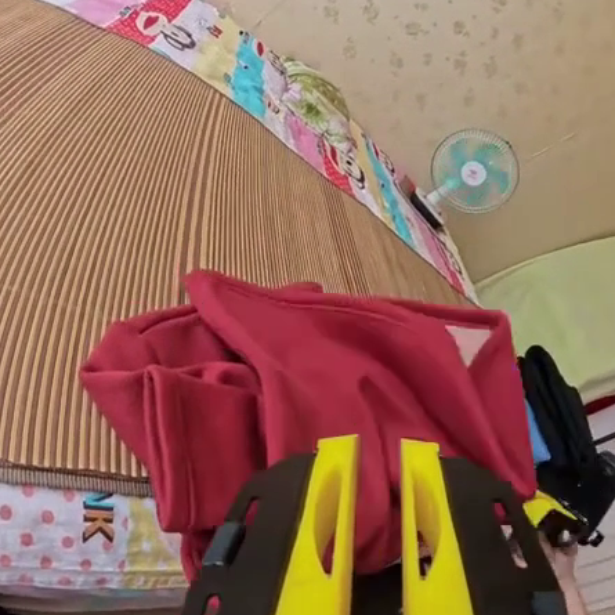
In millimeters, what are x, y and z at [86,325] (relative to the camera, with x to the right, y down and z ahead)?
(-193, 3, 323)

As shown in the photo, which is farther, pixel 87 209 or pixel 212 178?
pixel 212 178

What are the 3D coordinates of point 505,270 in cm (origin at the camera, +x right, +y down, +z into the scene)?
(130.0, -32.0, 246.7)

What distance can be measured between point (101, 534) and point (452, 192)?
1793mm

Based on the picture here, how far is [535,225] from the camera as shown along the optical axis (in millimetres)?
2191

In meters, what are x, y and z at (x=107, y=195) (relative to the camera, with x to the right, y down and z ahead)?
(-0.232, -0.143, 0.438)

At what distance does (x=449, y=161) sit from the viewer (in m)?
1.64

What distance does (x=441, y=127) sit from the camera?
1.74m

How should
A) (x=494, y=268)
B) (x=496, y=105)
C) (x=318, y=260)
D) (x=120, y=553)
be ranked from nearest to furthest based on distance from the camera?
(x=120, y=553) < (x=318, y=260) < (x=496, y=105) < (x=494, y=268)

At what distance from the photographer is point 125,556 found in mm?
236

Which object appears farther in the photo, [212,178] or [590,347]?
[590,347]

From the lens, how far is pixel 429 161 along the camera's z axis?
1870 millimetres

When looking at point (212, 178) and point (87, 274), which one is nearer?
point (87, 274)

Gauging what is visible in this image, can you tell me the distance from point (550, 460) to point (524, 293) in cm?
189.6

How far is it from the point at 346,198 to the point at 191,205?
2.008ft

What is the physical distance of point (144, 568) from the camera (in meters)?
0.24

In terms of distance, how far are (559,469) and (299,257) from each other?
70.3 centimetres

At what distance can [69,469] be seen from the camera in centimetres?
23.9

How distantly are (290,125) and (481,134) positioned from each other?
0.88m

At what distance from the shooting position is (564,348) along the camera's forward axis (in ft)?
6.52

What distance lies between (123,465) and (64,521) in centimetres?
6.3

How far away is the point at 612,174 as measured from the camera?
187.3 centimetres

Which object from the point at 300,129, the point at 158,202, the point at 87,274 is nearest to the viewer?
the point at 87,274
